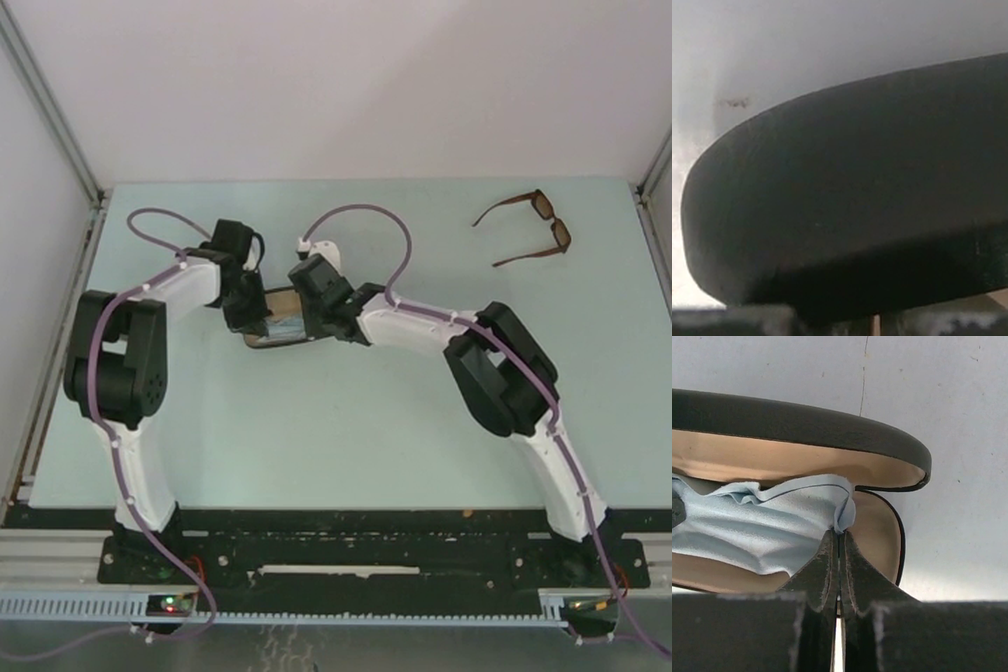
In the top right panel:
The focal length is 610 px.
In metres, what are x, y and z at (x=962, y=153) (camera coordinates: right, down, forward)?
(0.016, -0.002, 0.078)

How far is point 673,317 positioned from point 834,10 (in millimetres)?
101

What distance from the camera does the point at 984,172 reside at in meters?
0.076

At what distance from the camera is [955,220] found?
7.3 cm

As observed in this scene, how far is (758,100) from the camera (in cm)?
13.6

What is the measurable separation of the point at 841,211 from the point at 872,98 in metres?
0.022

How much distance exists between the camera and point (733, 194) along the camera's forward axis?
9.0cm

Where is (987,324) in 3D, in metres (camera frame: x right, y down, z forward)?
(0.008, 0.009, 0.034)

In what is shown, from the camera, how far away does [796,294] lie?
0.076 meters

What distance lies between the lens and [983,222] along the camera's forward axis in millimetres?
72

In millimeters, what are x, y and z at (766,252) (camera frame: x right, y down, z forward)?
(-9, 10, 77)

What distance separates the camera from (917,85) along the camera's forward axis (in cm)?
9.2

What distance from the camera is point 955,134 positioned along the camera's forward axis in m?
0.081

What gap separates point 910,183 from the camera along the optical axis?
0.253 ft
